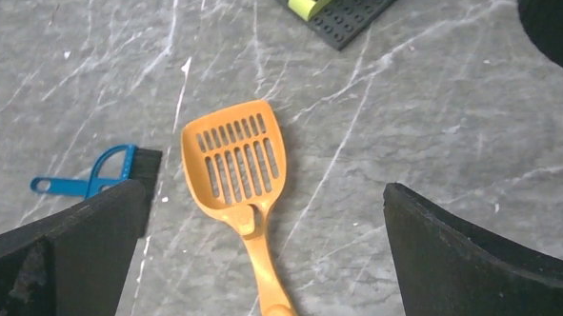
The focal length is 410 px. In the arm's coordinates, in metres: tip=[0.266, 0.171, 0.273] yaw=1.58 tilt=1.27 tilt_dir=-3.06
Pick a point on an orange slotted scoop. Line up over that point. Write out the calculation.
Orange slotted scoop: at (234, 155)
Spot straight below the gripper: (335, 263)
Gap right in the picture ≈ -0.101 m
Gap up in the picture ≈ 0.112 m
Picture right, in the arm's axes = (cos(yaw), sin(yaw)) = (cos(1.58), sin(1.58)) = (-0.009, 1.000)
Picture up, in the arm's axes = (-sin(yaw), cos(yaw)) = (-1.000, -0.009)
Move = gap right × picture right + gap up × picture up = -0.101 × (-0.009, 1.000) + 0.112 × (-1.000, -0.009) = (-0.111, -0.102) m
New position = tip + move = (0.266, 0.171) + (-0.111, -0.102) = (0.155, 0.069) m
Length of the move = √((-0.111)² + (-0.102)²) = 0.151 m
Lined up before moving (within 0.02 m)? 0.151 ≥ 0.02, so no
